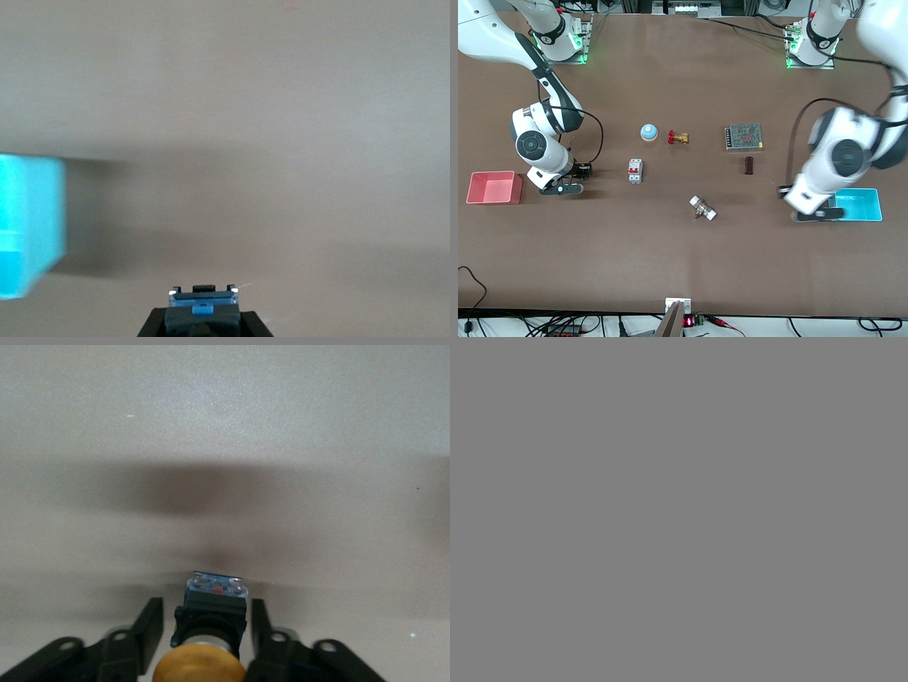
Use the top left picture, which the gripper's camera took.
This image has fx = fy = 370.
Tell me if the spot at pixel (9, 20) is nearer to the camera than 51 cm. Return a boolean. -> True
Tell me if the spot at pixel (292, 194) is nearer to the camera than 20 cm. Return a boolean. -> False
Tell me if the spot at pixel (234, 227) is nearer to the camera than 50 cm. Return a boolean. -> True
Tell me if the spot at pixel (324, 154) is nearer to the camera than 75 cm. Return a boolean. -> True
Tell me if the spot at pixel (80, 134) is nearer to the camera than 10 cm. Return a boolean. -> False
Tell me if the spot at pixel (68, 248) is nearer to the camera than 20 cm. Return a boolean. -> False
